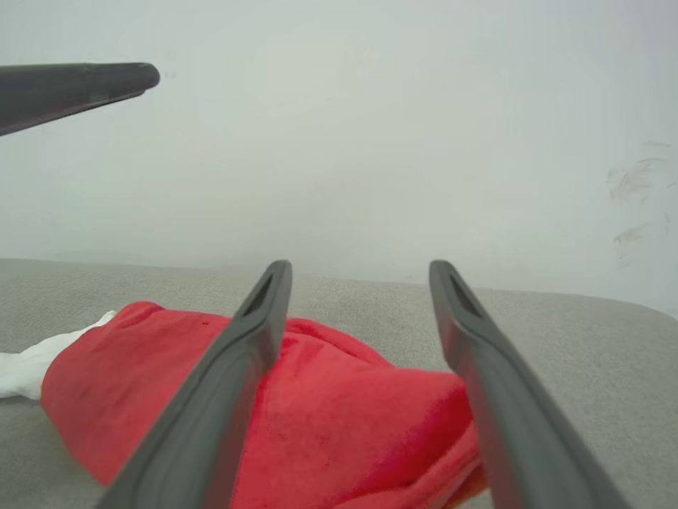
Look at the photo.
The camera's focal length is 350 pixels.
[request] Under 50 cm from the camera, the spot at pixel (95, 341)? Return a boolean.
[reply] True
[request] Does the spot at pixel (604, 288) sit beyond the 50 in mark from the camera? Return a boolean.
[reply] False
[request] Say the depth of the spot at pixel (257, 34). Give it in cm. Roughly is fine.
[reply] 51 cm.
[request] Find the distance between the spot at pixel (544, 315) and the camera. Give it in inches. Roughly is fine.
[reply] 14 in.
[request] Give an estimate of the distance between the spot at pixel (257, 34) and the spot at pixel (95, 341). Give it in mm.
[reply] 473 mm.
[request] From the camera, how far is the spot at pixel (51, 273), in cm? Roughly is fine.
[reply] 47 cm.
